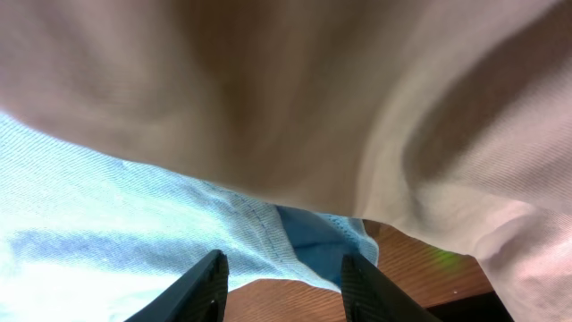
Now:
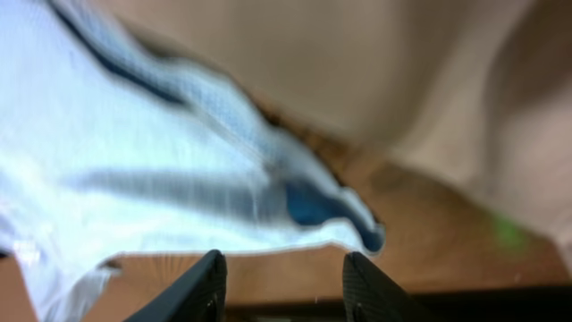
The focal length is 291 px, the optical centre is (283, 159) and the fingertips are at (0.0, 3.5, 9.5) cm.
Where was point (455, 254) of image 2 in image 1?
[405, 280]
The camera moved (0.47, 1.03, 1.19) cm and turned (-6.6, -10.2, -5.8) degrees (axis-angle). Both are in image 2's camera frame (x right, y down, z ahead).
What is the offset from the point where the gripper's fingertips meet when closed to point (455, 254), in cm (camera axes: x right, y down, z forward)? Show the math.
Same point in image 1: (405, 280)
Lens distortion: small
Corrected for the turn = (405, 280) rotated by (6.6, 10.2, 5.8) degrees = (452, 266)
Parallax in y = 266 − 254 = 12 px
Pixels from centre = 266 − 159 = 107 px
Depth = (focal length × move down − pixels from centre × move ahead) ÷ parallax = (291 × 1.03 − 107 × 1.19) ÷ 12 = (299.73 − 127.33) ÷ 12 = 172.4 ÷ 12 = 14.4 cm
Right of the camera = (x − centre x) × depth ÷ focal length = (455 − 283) × 14.4 ÷ 291 = 8.5 cm
Down from the camera = (y − centre y) × depth ÷ focal length = (254 − 159) × 14.4 ÷ 291 = 4.7 cm
From the fingertips = (right, down, depth) − fingertips = (8.5, 4.7, 14.4) − (0.0, 3.5, 9.5) = (8.5, 1.2, 4.9) cm
Would the fingertips close on that exact spot? no
